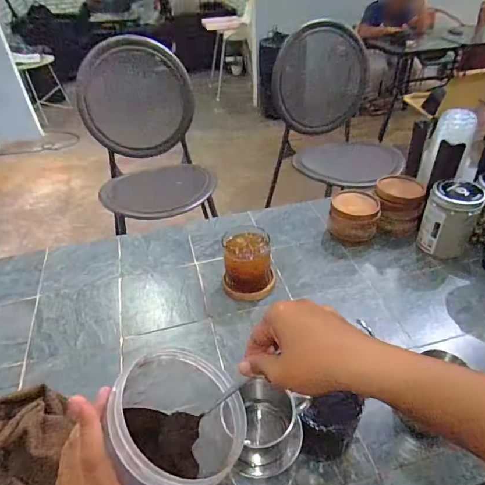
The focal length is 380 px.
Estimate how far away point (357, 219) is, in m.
0.735
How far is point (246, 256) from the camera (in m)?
0.630
